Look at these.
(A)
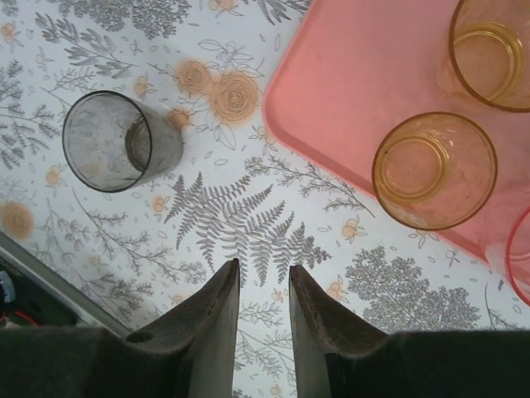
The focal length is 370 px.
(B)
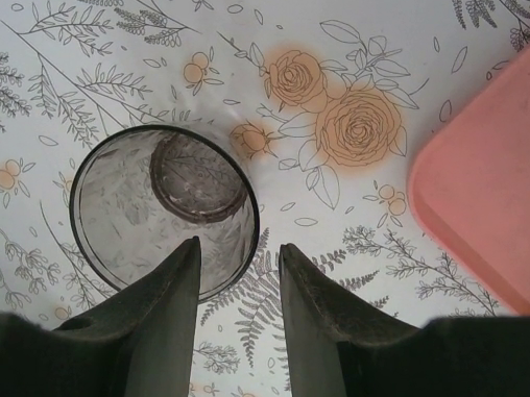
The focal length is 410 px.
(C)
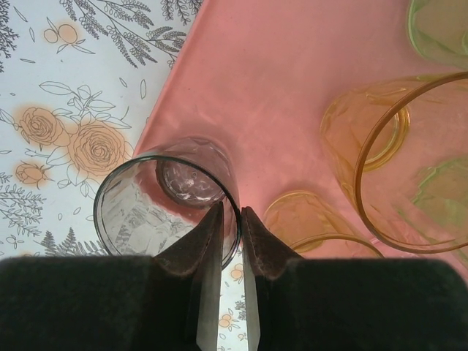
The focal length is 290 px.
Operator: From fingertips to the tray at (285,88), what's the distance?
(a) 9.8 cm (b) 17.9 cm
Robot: (a)
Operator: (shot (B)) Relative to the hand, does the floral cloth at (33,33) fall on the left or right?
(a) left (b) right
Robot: (a)
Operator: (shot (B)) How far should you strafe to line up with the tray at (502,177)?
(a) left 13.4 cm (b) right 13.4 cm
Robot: (b)
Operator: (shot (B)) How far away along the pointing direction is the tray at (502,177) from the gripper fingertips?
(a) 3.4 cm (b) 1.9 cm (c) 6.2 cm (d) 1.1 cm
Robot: (c)
